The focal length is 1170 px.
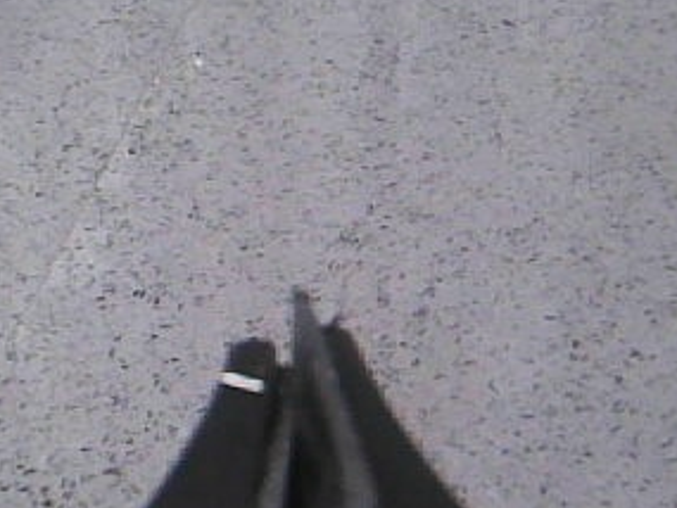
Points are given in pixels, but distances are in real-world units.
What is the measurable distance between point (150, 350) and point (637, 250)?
0.143m

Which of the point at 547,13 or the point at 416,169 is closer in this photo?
the point at 416,169

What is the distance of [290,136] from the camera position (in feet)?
1.274

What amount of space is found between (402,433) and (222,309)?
0.782ft

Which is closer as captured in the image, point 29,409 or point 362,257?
point 29,409

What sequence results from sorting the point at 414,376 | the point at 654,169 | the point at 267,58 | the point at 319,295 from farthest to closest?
the point at 267,58 > the point at 654,169 > the point at 319,295 > the point at 414,376

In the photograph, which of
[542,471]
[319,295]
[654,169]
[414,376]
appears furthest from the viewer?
[654,169]

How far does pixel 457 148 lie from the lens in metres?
0.384

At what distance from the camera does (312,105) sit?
400 mm

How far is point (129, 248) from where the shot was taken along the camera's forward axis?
0.350 metres

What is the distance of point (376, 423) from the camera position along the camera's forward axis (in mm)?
96

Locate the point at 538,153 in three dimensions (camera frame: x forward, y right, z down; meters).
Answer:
(0.381, 0.065, -0.033)

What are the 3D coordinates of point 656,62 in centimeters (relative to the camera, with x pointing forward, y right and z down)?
(41.8, 11.3, -6.8)

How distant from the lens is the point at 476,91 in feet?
1.335

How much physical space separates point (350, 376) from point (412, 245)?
0.808 feet

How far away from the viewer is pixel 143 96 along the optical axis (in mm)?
406

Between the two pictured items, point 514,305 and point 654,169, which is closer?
point 514,305

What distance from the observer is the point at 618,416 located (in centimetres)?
30.5

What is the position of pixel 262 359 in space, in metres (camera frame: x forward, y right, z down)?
(0.117, -0.008, 0.010)

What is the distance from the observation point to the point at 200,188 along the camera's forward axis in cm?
36.9

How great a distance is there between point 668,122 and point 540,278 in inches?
3.52

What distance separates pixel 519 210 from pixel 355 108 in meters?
0.072

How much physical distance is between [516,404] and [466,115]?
123 millimetres
